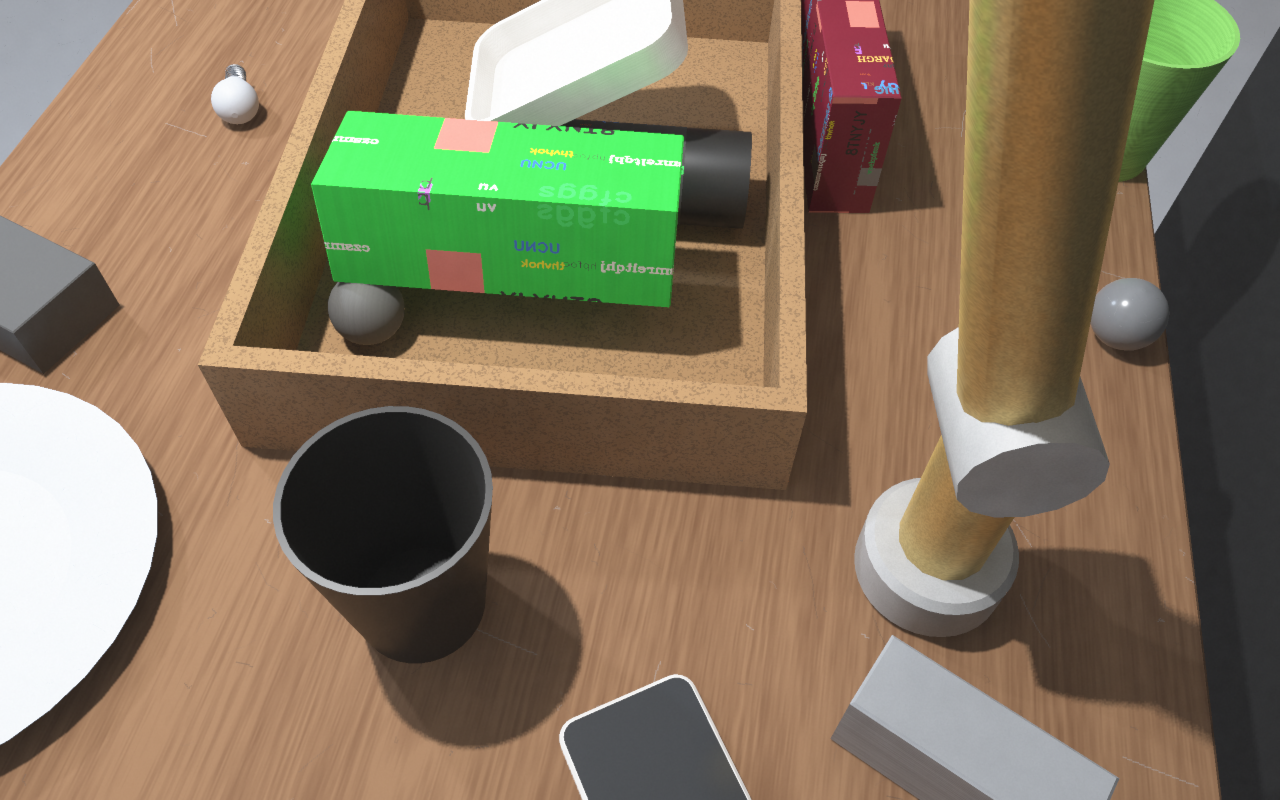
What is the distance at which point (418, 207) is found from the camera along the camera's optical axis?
1.789ft

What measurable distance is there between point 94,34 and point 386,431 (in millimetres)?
1982

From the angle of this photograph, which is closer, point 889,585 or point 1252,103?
point 889,585

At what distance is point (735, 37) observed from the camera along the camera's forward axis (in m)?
0.787

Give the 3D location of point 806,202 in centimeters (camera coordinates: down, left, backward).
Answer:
(-13.1, -11.1, -69.7)

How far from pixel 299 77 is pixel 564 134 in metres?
0.285

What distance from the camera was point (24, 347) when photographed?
0.582 m

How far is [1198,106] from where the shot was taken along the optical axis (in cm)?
199.9

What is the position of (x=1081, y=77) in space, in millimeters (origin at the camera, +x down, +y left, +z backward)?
(-80, -110, -261)

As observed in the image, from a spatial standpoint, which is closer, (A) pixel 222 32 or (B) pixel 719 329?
(B) pixel 719 329

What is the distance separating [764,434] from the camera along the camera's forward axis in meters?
0.527

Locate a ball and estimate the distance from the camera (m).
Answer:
(1129, 314), 0.599 m

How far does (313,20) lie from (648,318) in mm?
386

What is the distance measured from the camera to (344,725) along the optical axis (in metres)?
0.491

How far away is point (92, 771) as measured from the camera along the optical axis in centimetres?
47.6

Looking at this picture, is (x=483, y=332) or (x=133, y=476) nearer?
(x=133, y=476)

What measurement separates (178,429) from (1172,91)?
2.031 ft

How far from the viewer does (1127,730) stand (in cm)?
49.8
